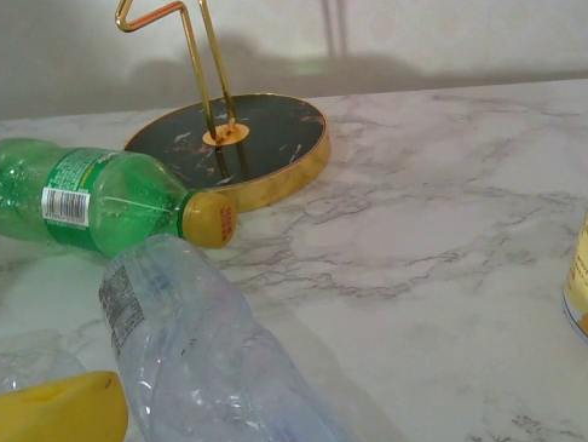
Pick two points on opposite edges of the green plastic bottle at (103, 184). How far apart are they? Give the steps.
Actual size ≈ 5.5 cm
Opposite edges: (95, 249), (108, 150)
Size in the image = √((108 - 95)² + (249 - 150)²) = 100 px
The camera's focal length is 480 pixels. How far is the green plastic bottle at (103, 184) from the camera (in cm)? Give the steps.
Distance from the camera = focal length × actual size / size in the image = 480 × 5.5 / 100 = 26.4 cm
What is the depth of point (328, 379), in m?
0.21
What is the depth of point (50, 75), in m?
0.47
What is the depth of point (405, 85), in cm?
48.1
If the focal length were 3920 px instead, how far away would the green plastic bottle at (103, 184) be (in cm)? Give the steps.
Distance from the camera = focal length × actual size / size in the image = 3920 × 5.5 / 100 = 215.6 cm
